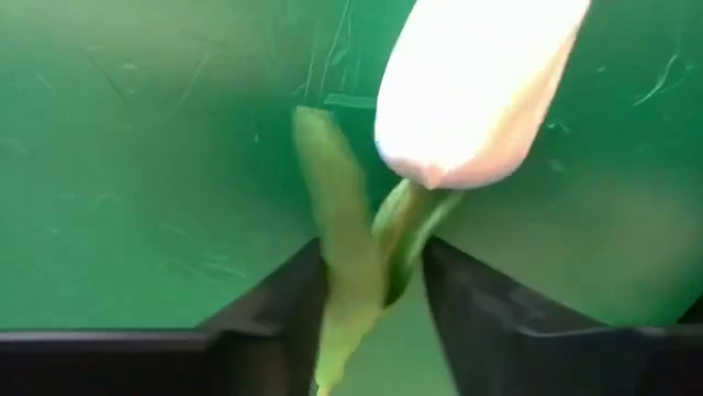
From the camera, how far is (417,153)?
0.237ft

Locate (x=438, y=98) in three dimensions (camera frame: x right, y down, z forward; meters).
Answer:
(0.017, -0.019, 0.069)

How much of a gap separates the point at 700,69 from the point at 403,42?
0.07 m

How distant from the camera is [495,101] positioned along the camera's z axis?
0.217ft

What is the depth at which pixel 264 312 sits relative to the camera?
0.06 meters

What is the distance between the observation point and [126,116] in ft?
0.33

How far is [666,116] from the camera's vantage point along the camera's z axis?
85 mm

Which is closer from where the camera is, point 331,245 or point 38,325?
point 331,245

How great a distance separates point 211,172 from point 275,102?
29 millimetres

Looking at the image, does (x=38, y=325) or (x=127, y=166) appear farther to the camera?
(x=38, y=325)

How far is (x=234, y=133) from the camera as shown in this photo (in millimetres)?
99

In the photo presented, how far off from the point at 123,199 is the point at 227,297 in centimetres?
4.7

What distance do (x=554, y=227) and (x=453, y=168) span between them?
2.01 inches

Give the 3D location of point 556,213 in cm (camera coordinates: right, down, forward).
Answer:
(5.8, 0.5, 10.0)

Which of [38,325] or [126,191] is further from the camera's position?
[38,325]

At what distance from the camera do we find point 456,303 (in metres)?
0.08

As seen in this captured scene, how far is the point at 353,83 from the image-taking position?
3.59 inches
